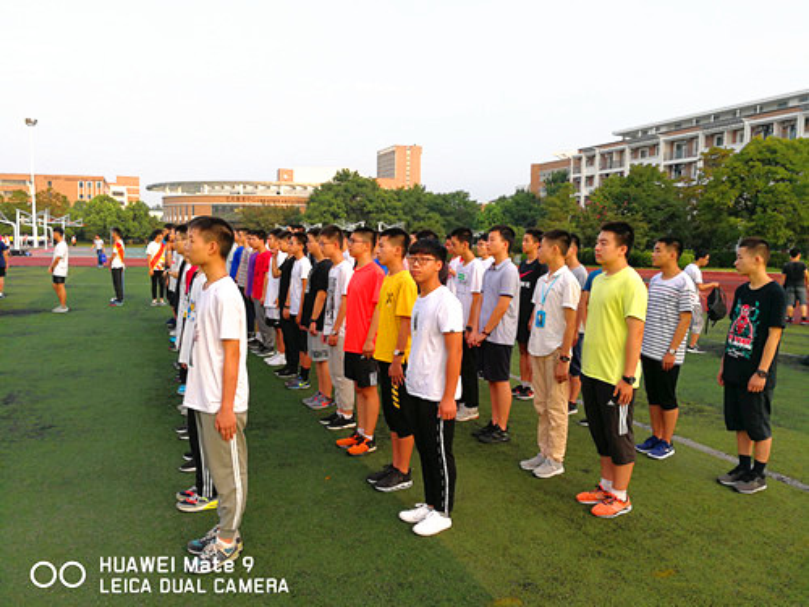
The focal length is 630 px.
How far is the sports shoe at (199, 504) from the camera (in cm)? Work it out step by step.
Edges: (175, 506), (217, 500)
True size across the view ≈ 25.5 cm
Size in the image = √((217 - 175)² + (506 - 500)²) = 42 px
Depth = focal length · true size / size in the image = 630 · 25.5 / 42 = 382.5 cm
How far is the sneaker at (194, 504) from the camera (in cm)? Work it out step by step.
Edges: (175, 506), (217, 500)
True size across the view ≈ 25.5 cm
Size in the image = √((217 - 175)² + (506 - 500)²) = 42 px
Depth = focal length · true size / size in the image = 630 · 25.5 / 42 = 382.5 cm
